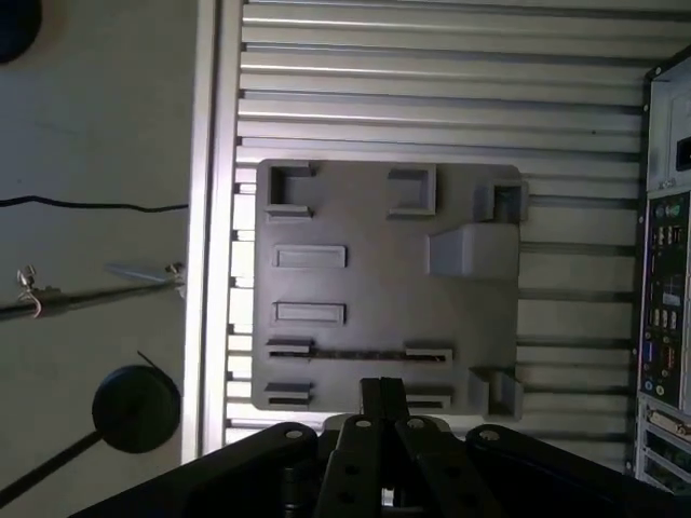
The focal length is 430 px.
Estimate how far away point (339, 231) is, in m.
0.35
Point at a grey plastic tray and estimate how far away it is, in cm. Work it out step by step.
Position in the image: (387, 264)
Edges: (255, 285), (517, 292)
Apparent size = √((517 - 255)² + (292 - 285)²) = 262 px
True size ≈ 21.5 cm
Depth = focal length · true size / apparent size = 430 · 21.5 / 262 = 35.3 cm
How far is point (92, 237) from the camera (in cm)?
115.5
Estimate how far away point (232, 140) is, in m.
0.36
